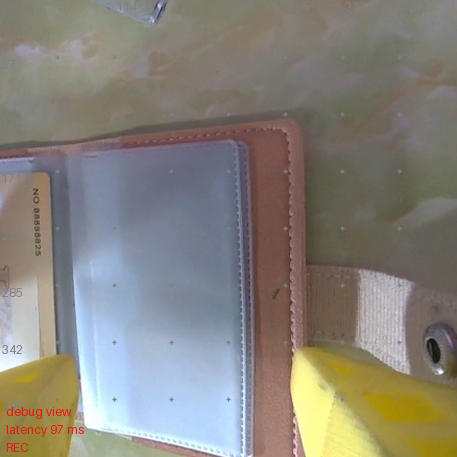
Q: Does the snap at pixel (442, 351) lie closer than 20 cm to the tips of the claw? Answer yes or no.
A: Yes.
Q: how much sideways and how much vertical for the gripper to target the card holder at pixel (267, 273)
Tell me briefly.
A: 2.5 cm right and 0.6 cm up, then it's aligned.
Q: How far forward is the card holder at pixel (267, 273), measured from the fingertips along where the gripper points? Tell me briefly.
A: About 3.1 cm, forward only.
